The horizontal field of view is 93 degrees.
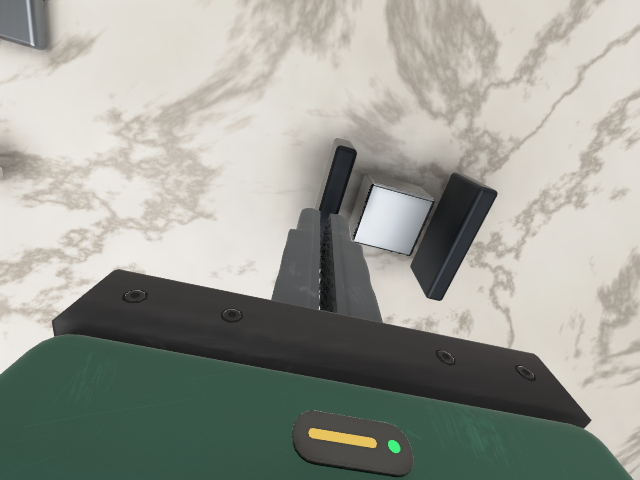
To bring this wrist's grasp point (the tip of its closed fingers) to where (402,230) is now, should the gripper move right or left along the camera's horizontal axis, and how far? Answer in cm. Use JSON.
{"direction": "right", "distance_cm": 6.3}

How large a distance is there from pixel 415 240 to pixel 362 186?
0.199ft

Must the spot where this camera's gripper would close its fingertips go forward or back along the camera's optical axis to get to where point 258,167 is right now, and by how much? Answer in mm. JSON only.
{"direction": "forward", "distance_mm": 68}

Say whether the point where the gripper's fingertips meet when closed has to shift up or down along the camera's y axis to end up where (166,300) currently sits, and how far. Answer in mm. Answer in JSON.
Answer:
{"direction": "down", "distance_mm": 20}

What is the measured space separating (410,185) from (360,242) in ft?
0.208

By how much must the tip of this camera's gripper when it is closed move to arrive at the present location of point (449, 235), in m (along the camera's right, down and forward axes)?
(0.093, 0.003, 0.033)

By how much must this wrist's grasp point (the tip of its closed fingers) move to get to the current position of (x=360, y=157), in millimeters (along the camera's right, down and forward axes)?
(33, -61, 64)

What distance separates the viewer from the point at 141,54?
0.725ft

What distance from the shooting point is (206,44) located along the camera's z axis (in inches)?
8.59

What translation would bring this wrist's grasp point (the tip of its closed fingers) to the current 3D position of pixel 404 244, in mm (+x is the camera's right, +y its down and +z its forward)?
(66, 10, 52)

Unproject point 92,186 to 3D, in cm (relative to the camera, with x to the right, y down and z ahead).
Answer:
(-19.6, -4.6, 26.2)

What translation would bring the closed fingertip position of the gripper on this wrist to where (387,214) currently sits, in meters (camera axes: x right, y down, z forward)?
(0.050, -0.013, 0.042)

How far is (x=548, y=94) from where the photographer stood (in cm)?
22.9

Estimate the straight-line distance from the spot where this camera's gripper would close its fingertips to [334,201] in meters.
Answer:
0.027

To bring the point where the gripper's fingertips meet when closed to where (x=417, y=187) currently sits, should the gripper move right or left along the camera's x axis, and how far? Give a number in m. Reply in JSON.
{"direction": "right", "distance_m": 0.079}

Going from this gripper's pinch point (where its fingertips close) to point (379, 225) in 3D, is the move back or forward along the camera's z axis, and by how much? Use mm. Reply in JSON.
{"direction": "forward", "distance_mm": 45}

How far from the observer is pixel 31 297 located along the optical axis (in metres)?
0.309

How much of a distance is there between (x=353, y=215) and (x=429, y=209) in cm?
6.1

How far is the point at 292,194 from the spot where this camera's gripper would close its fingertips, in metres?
0.087

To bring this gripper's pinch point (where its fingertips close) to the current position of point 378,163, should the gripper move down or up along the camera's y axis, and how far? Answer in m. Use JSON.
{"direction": "up", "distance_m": 0.057}
